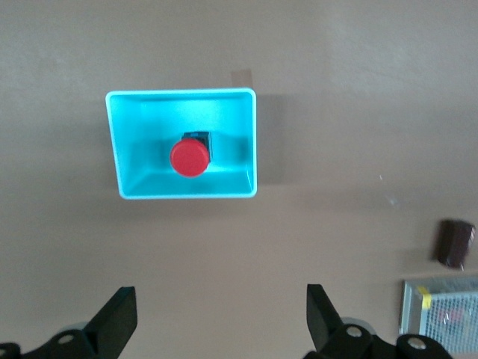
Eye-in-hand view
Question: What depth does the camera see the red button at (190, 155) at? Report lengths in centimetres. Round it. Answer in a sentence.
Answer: Along the camera's viewing axis, the red button at (190, 155) is 28 centimetres out.

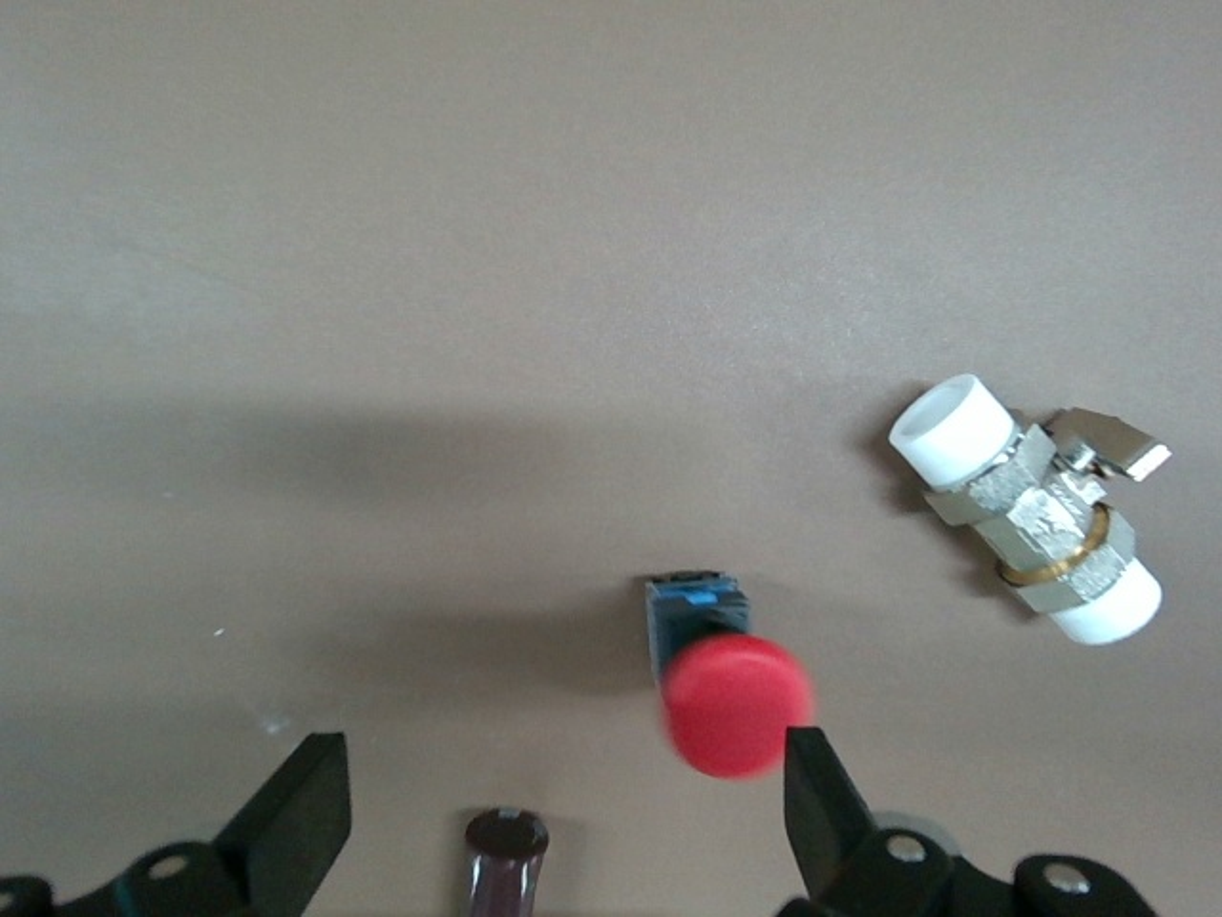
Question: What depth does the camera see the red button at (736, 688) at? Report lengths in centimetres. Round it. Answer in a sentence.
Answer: Along the camera's viewing axis, the red button at (736, 688) is 19 centimetres out.

